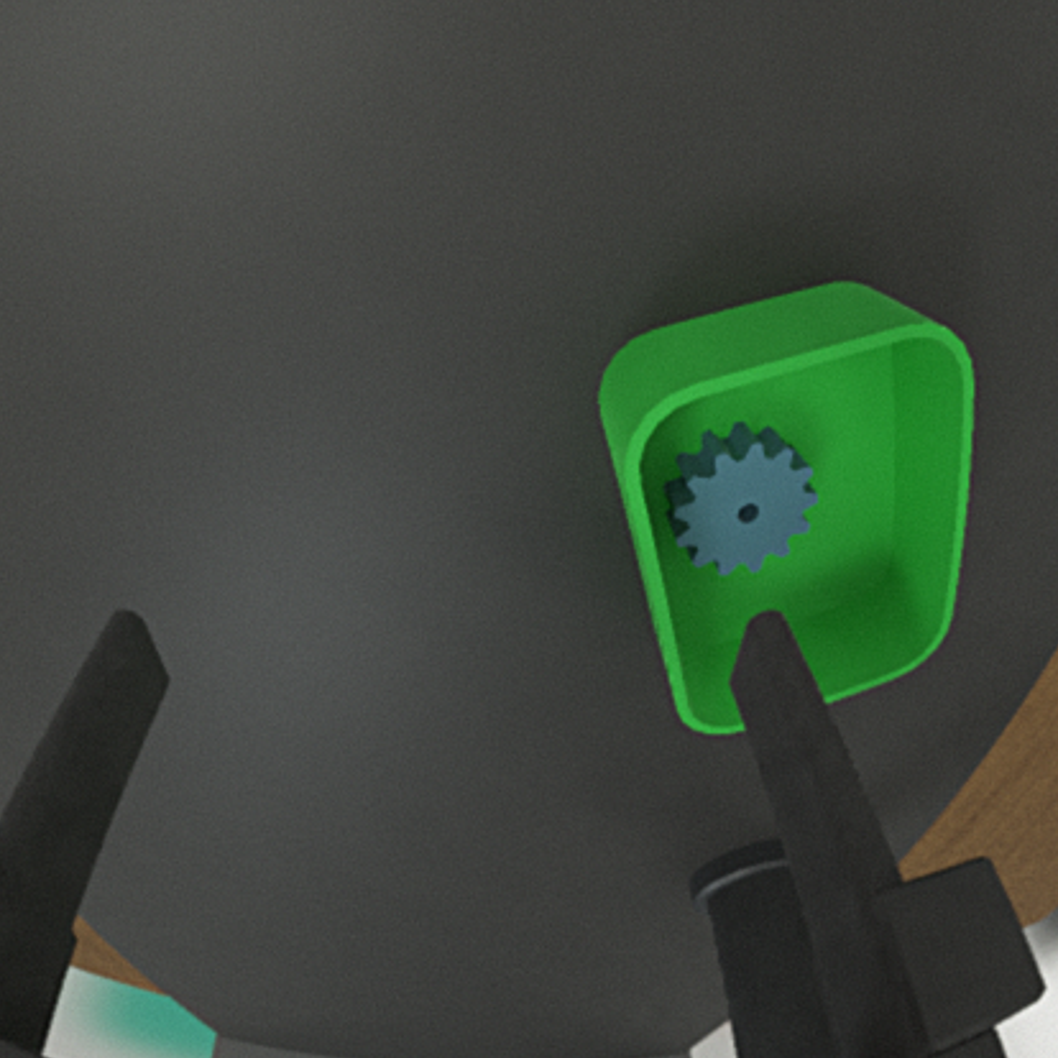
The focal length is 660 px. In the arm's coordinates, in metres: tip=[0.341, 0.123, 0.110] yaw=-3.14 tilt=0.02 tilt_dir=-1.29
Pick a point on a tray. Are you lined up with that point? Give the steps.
Tray: pixel (865, 479)
Where the gripper would land: (465, 390)
Gap right in the image ≈ 0.153 m
Gap up in the image ≈ -0.033 m
Image right, in the arm's axes = (cos(yaw), sin(yaw)) = (cos(-3.14), sin(-3.14)) = (-1.000, -0.002)
Image up, in the arm's axes = (-sin(yaw), cos(yaw)) = (0.002, -1.000)
Move = gap right × image right + gap up × image up = 0.153 × (-1.000, -0.002) + (-0.033) × (0.002, -1.000) = (-0.153, 0.033) m
New position = tip + move = (0.341, 0.123) + (-0.153, 0.033) = (0.188, 0.156) m
Length of the move = √((-0.153)² + 0.033²) = 0.157 m
Lined up (within 0.02 m)? 0.157 ≥ 0.02, so no
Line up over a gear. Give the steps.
Gear: pixel (734, 486)
Where the gripper would land: (465, 390)
Gap right in the image ≈ 0.089 m
Gap up in the image ≈ -0.025 m
Image right, in the arm's axes = (cos(yaw), sin(yaw)) = (cos(-3.14), sin(-3.14)) = (-1.000, -0.002)
Image up, in the arm's axes = (-sin(yaw), cos(yaw)) = (0.002, -1.000)
Move = gap right × image right + gap up × image up = 0.089 × (-1.000, -0.002) + (-0.025) × (0.002, -1.000) = (-0.089, 0.025) m
New position = tip + move = (0.341, 0.123) + (-0.089, 0.025) = (0.252, 0.148) m
Length of the move = √((-0.089)² + 0.025²) = 0.092 m
Lined up already (within 0.02 m)? 0.092 ≥ 0.02, so no
